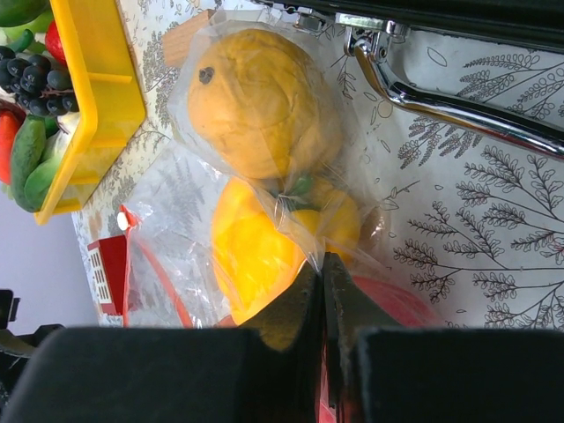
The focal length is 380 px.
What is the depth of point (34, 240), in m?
0.70
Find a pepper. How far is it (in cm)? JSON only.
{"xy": [256, 256], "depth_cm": 17.2}
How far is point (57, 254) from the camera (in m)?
0.72
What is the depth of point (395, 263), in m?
0.20
